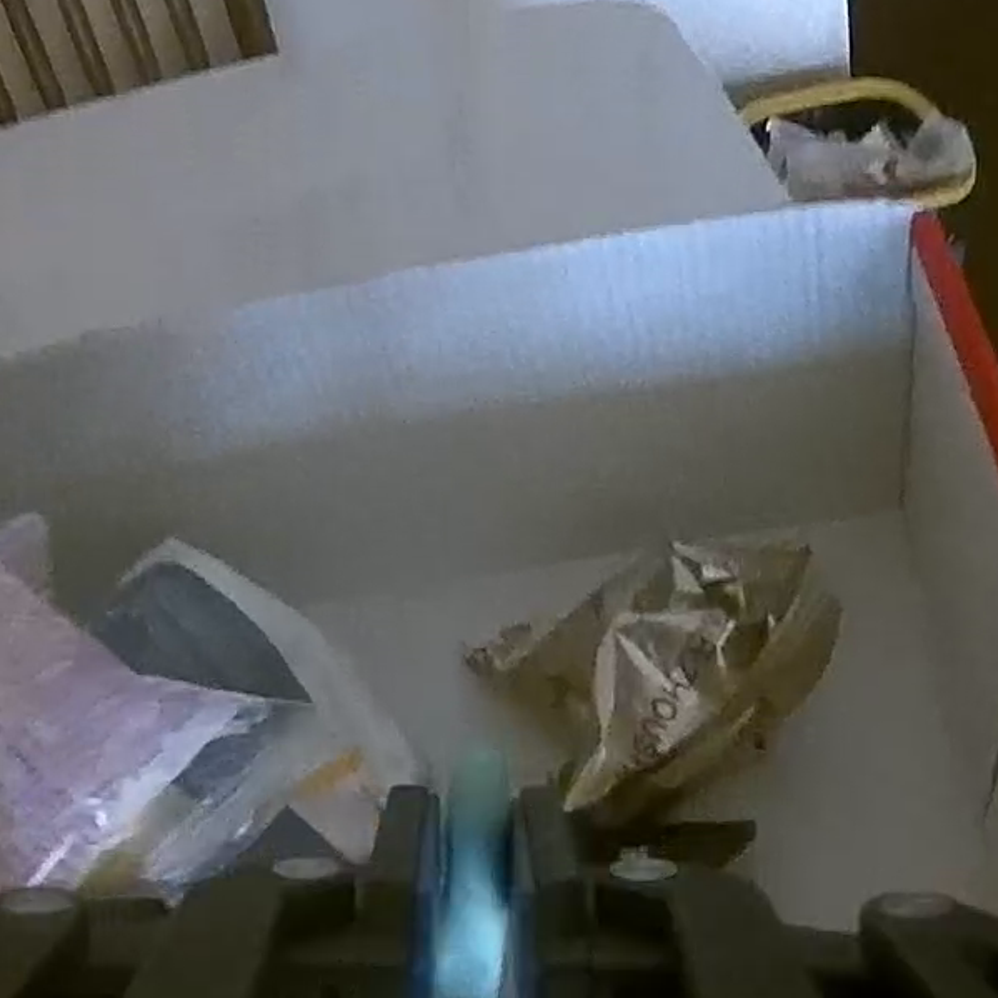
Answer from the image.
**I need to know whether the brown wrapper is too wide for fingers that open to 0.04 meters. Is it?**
Yes

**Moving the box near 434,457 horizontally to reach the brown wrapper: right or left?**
Right

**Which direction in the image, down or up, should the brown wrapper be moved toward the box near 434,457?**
Up

